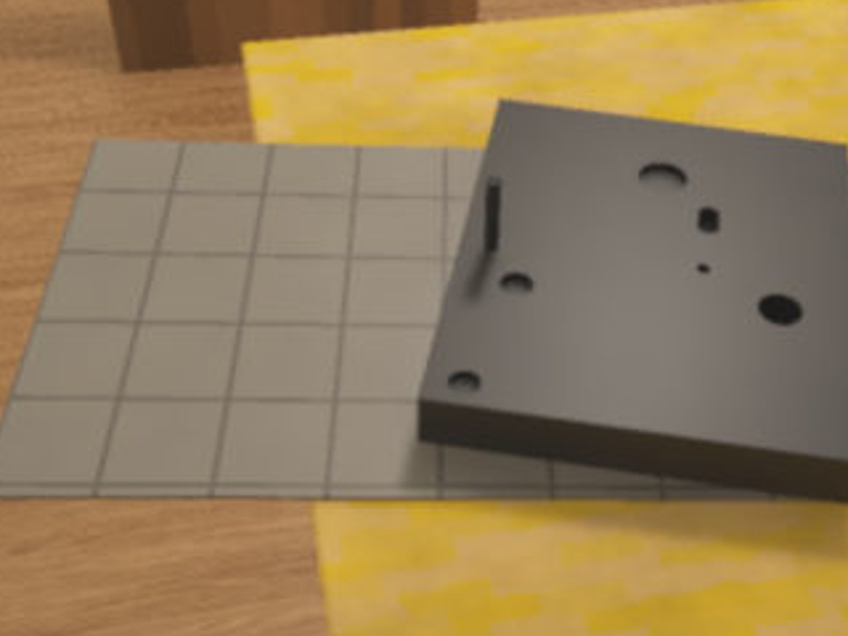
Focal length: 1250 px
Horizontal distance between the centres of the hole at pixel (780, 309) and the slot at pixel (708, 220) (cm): 6.3 cm
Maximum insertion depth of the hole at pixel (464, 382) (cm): 0.4 cm
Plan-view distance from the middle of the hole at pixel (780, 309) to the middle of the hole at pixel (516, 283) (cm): 11.6 cm
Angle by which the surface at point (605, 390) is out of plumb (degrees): 90 degrees
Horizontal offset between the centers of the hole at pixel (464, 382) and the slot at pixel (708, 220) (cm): 15.4 cm
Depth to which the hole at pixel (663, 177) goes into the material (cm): 0.5 cm
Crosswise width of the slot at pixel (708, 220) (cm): 1.0 cm
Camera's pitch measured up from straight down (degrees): 45 degrees
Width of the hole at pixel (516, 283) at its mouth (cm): 1.5 cm
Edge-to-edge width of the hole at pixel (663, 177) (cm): 2.4 cm
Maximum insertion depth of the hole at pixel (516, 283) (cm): 0.5 cm
